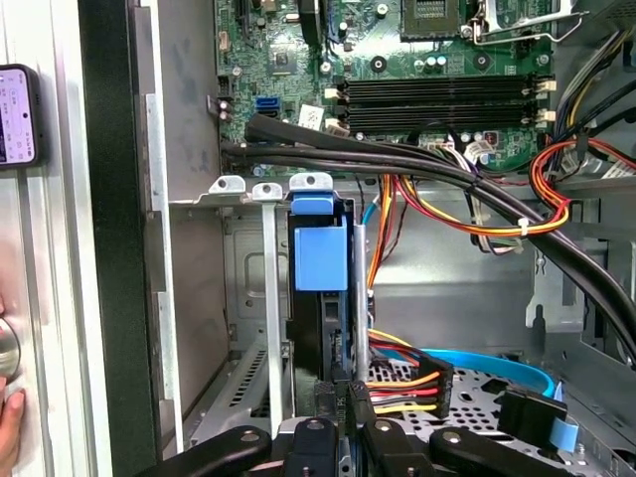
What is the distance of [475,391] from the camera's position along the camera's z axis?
0.271m

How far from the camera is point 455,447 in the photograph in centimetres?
10.3

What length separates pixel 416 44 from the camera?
0.288m

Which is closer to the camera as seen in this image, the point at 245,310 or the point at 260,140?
the point at 260,140

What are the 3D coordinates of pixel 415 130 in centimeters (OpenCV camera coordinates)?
(7.0, -8.0, 28.0)

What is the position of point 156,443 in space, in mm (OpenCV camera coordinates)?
(-65, 80, 155)

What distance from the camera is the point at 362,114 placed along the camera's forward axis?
288 millimetres

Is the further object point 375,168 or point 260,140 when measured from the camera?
point 260,140

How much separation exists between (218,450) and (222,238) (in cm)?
23.2

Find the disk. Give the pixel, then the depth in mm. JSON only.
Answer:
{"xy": [320, 258], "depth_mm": 161}

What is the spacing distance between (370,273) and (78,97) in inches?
10.90

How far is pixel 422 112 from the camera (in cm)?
28.7

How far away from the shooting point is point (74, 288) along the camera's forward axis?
1.101ft

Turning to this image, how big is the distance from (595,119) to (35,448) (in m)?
0.543

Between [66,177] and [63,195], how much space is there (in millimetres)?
15

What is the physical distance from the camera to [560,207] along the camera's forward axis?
22.3cm

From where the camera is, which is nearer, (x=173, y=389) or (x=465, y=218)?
(x=173, y=389)

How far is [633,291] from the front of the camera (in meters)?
0.212
